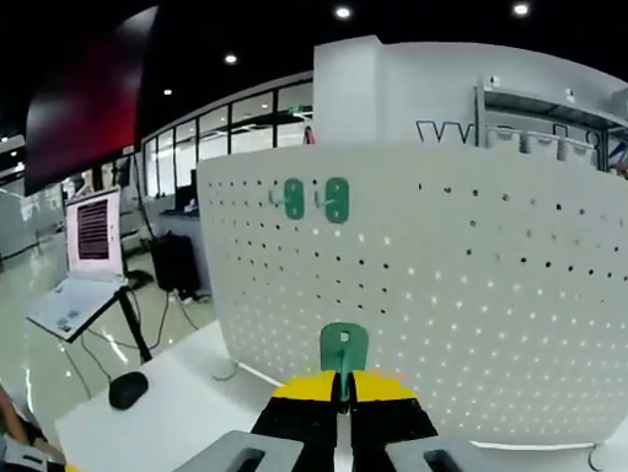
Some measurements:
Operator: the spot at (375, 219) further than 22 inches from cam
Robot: No
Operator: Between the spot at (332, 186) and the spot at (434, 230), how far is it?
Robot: 4.1 inches
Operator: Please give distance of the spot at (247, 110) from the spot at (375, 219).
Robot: 171.8 inches
